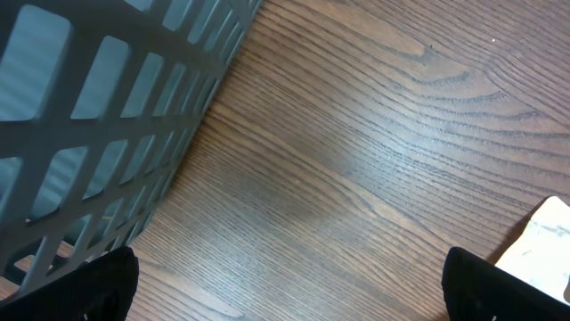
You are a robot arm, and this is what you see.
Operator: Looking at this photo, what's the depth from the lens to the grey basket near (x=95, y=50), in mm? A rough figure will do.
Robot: It's 77mm away.
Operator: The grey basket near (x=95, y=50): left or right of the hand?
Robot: Hmm, left.
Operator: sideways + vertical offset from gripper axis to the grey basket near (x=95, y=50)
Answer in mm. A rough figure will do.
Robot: It's 50mm left and 65mm up.
